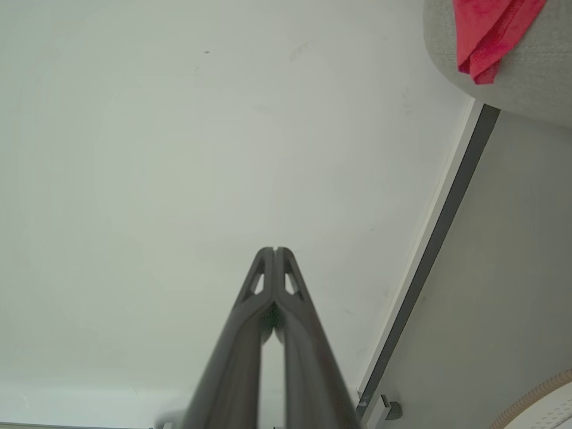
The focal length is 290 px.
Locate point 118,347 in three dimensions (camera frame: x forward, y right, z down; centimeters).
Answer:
(83.5, -50.9, 40.4)

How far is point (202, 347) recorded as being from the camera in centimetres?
86.7

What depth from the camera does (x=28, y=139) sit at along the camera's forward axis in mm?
558

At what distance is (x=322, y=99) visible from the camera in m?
0.582

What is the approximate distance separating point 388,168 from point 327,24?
30.5 cm

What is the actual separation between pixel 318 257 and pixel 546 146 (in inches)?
19.62

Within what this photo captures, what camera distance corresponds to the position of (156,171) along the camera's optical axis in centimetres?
61.5

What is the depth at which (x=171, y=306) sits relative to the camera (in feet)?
2.565

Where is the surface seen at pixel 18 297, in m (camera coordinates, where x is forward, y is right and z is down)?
(0.712, -0.706, 0.217)

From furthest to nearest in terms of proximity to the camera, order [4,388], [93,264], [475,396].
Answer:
[4,388] > [93,264] > [475,396]

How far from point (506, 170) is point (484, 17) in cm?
49.1

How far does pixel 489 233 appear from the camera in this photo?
62.1cm

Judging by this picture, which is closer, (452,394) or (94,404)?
(452,394)

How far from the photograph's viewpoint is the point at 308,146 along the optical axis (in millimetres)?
620

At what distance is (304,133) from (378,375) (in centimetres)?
86.6

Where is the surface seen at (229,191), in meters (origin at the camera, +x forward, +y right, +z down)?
(0.648, -0.127, -0.051)

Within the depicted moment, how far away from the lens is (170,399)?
976 mm

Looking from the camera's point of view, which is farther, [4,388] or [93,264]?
[4,388]

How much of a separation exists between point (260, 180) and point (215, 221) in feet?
0.475

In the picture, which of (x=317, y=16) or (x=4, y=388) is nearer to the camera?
(x=317, y=16)

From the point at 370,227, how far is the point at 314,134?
0.268 m

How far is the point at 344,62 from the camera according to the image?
0.557 meters

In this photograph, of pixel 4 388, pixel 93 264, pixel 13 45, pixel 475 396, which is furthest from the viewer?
pixel 4 388
